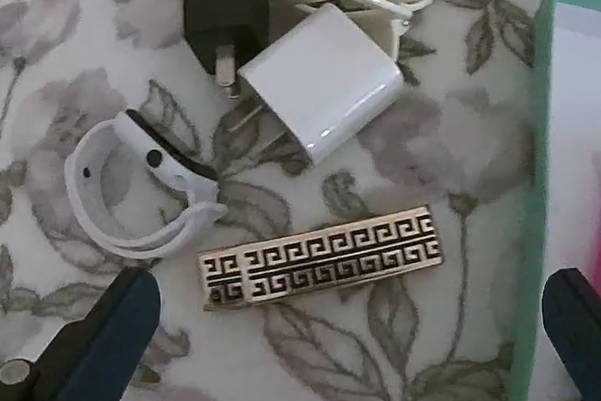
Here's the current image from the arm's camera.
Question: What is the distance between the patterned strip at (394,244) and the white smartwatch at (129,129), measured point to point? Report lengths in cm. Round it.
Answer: approximately 9 centimeters

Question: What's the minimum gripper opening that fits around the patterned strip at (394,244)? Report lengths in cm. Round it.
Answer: approximately 2 centimeters

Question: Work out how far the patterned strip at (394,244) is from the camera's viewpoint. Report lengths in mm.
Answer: approximately 148 millimeters

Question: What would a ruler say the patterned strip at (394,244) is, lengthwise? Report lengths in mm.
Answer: approximately 77 millimeters

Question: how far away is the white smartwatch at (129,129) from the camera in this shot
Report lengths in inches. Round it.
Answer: approximately 6 inches

